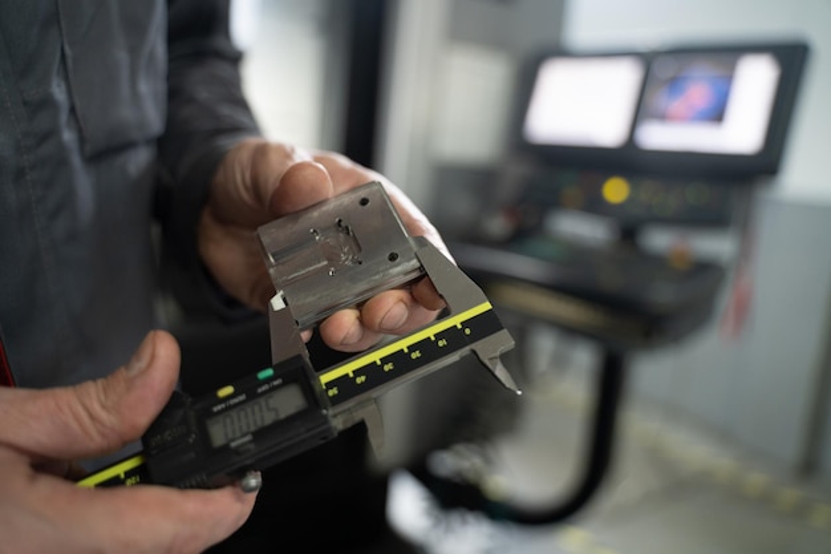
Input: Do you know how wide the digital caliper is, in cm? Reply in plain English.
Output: Edge to edge, the digital caliper spans 8.3 centimetres.
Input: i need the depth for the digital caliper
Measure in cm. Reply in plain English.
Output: The digital caliper appears at a camera distance of 31.6 centimetres.
